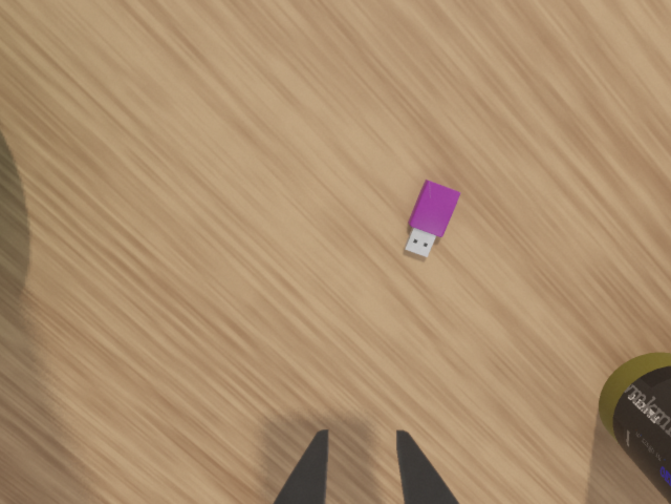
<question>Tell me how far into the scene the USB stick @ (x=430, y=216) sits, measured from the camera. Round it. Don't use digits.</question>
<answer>twenty-three centimetres</answer>
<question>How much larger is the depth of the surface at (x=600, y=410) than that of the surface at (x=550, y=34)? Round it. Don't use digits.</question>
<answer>four centimetres</answer>
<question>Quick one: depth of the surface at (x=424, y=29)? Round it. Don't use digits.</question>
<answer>twenty-two centimetres</answer>
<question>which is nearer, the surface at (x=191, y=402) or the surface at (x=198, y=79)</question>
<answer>the surface at (x=198, y=79)</answer>
